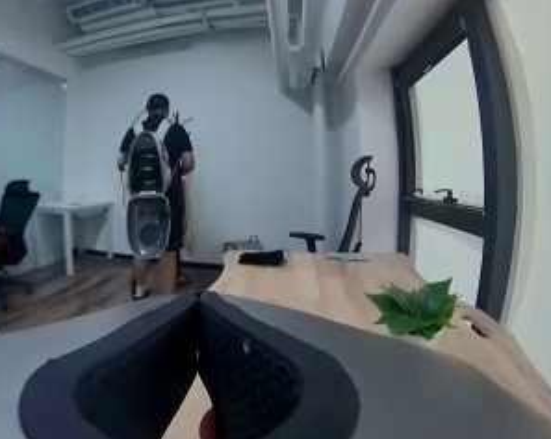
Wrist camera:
Find the depth of pixel (208,160). Measure in feet. 9.8
Tell me the distance between the camera and pixel (433,2). Measure in feet. 3.1
Find the depth of pixel (243,50). Measure in feet. 9.2
What distance separates pixel (268,115) from the camera in feet? 9.5
